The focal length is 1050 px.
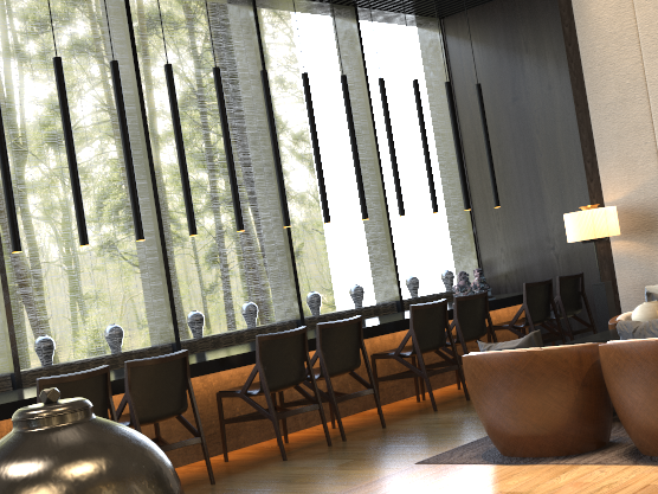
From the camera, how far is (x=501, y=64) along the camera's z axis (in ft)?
38.5

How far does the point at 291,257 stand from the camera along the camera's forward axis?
9.95 metres

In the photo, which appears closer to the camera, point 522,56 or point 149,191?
point 149,191

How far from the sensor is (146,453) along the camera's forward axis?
1.36 meters

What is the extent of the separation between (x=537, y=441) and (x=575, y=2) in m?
3.70

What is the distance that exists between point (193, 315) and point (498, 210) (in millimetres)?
4323

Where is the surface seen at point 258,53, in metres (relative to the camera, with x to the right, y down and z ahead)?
(-0.67, -1.84, 10.02)

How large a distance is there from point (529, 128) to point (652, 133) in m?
4.17

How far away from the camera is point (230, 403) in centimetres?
761

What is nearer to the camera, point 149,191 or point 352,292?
point 149,191

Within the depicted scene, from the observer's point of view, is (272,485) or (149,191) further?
(149,191)

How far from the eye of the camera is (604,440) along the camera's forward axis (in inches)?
218

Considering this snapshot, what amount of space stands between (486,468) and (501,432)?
22cm

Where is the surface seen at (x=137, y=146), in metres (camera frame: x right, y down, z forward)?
(-1.61, -0.85, 8.90)

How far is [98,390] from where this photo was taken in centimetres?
594

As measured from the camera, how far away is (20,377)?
777cm

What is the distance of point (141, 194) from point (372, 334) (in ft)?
7.71

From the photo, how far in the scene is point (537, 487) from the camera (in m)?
4.87

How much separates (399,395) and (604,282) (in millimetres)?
2301

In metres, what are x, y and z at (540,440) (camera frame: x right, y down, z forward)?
(1.11, 1.01, 5.47)

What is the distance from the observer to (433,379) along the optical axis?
9.33 meters

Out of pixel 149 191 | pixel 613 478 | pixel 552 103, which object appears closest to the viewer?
pixel 613 478

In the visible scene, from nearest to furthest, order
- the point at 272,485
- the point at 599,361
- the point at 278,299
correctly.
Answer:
the point at 599,361
the point at 272,485
the point at 278,299
